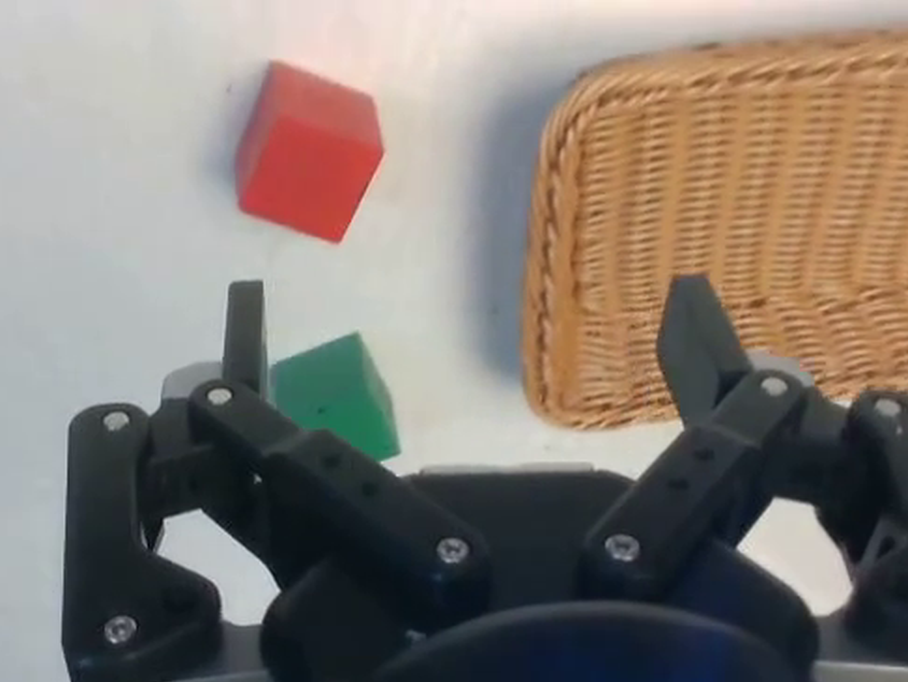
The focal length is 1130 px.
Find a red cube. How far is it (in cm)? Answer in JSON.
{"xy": [307, 152], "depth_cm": 47.1}
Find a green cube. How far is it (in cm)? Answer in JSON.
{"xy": [337, 397], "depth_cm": 57.0}
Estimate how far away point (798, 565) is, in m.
0.749
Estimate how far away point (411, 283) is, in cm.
57.9
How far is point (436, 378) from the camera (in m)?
0.623
